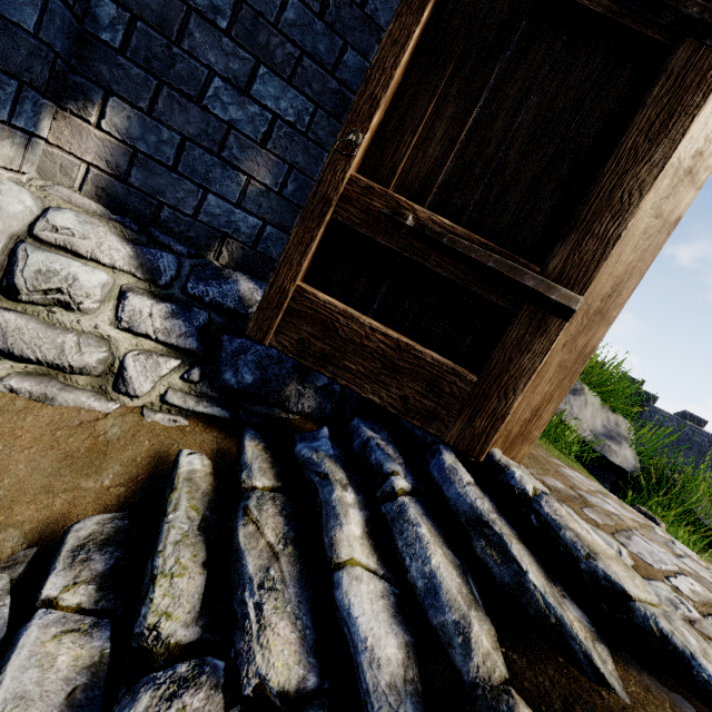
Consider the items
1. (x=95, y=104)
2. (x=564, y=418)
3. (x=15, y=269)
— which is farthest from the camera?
(x=564, y=418)

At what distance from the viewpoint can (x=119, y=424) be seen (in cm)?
177

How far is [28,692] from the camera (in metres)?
0.93

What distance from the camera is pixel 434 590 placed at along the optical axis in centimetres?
131

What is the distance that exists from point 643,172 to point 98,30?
2.60 m

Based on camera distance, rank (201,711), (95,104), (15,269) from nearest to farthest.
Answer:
(201,711), (15,269), (95,104)

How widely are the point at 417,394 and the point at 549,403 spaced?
89 centimetres

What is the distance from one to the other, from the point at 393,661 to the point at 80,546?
119 cm

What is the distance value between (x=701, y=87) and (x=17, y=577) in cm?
319

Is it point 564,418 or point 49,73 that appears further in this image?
point 564,418

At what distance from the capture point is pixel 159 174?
200 centimetres

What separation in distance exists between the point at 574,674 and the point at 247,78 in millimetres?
2979

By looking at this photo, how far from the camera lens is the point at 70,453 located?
1.61 m

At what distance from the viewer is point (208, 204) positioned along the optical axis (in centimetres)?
213

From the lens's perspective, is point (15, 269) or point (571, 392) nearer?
point (15, 269)

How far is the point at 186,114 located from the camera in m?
1.95

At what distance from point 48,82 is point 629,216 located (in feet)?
8.74

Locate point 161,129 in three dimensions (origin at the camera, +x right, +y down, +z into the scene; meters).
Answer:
(-1.06, -1.23, 1.94)

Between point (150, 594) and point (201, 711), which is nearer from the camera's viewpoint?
point (201, 711)

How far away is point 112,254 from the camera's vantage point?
182cm

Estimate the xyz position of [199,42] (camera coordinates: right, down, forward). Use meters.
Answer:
(-0.82, -1.64, 1.87)

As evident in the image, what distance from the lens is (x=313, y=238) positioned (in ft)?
5.57

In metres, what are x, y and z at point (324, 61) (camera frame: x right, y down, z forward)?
(-0.19, -1.72, 2.08)
